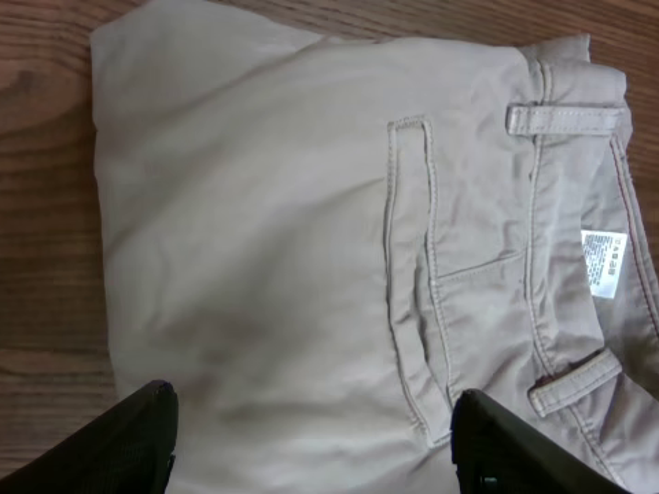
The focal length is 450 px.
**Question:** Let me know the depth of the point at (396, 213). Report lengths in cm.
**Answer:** 18.5cm

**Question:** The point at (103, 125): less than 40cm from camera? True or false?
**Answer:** true

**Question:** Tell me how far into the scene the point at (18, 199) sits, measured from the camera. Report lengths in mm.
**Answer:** 187mm

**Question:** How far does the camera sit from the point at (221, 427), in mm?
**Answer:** 167mm

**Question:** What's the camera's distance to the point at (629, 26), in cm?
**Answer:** 25.9cm

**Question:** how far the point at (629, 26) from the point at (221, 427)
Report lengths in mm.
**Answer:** 304mm

